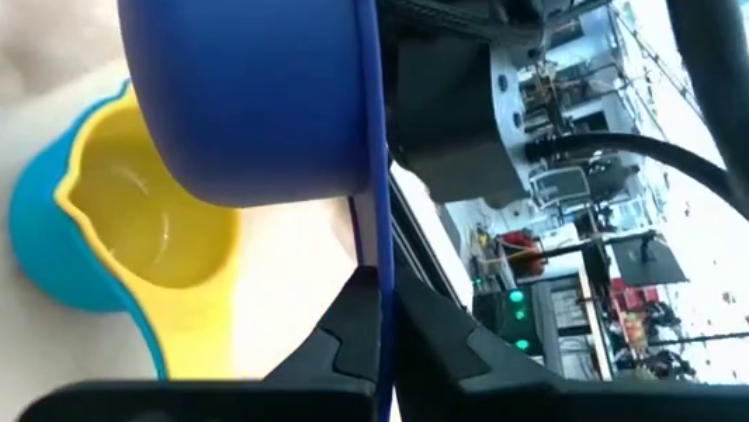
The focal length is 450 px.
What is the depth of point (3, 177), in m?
0.182
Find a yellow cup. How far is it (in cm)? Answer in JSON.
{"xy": [160, 237], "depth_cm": 22.3}
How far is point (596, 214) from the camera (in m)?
4.335
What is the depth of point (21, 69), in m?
0.200
